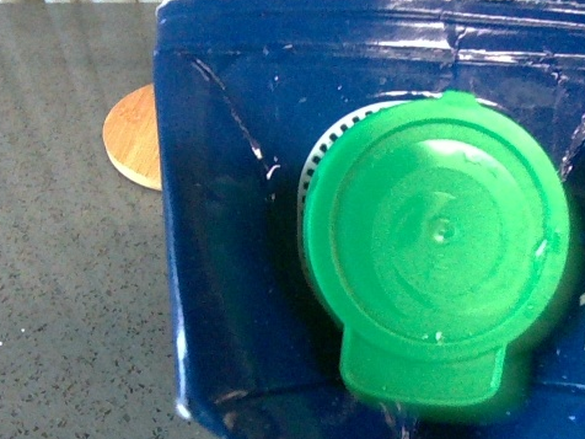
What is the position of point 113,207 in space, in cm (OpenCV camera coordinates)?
(-11.0, -0.8, 31.1)

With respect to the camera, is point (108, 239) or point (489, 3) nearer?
point (489, 3)

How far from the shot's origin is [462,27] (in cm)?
6.2

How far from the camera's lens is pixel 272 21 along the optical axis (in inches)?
2.49

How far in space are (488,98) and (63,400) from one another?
230mm

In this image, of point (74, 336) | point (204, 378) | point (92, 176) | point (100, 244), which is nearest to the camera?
point (204, 378)

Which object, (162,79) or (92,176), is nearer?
(162,79)

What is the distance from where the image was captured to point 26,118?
36.7cm

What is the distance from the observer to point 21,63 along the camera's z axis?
41.8 cm

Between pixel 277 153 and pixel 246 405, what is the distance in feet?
0.099

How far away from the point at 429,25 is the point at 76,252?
0.266m

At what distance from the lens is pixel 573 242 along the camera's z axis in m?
0.058

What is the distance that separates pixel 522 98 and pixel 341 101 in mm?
23

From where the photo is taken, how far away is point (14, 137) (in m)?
0.352

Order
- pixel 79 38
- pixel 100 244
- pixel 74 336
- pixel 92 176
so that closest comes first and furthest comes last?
pixel 74 336 < pixel 100 244 < pixel 92 176 < pixel 79 38

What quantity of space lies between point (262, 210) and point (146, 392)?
198mm

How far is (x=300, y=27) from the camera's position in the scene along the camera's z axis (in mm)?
63

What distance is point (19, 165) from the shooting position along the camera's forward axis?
0.333 metres

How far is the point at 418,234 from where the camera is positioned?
2.16 inches

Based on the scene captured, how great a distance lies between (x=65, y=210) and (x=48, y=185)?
0.094ft

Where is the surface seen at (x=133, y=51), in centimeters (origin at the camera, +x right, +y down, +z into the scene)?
(-14.0, -14.9, 44.4)

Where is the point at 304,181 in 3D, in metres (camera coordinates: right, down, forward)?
(0.002, -0.005, 0.061)

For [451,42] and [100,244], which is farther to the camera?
[100,244]
